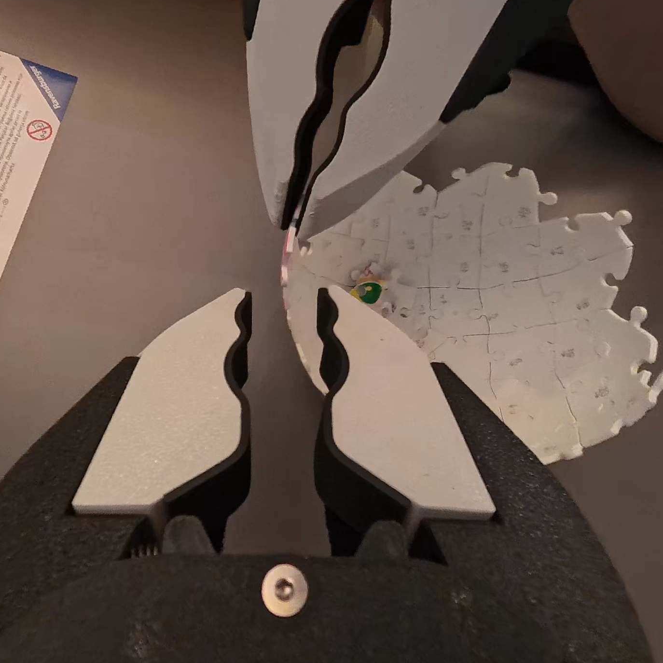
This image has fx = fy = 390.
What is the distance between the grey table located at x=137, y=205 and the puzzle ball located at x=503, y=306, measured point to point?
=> Close to 190 millimetres.
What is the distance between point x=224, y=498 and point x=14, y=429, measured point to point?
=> Close to 154 millimetres.
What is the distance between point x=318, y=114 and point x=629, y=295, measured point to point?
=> Close to 255 millimetres.
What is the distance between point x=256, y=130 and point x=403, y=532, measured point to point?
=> Close to 114 millimetres.
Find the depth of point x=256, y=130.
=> That's 118 millimetres.
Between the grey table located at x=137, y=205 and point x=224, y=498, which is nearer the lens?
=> Point x=224, y=498 is nearer.
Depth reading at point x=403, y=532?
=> About 62 millimetres.
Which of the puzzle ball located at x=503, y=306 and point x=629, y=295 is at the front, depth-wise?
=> It's the puzzle ball located at x=503, y=306.
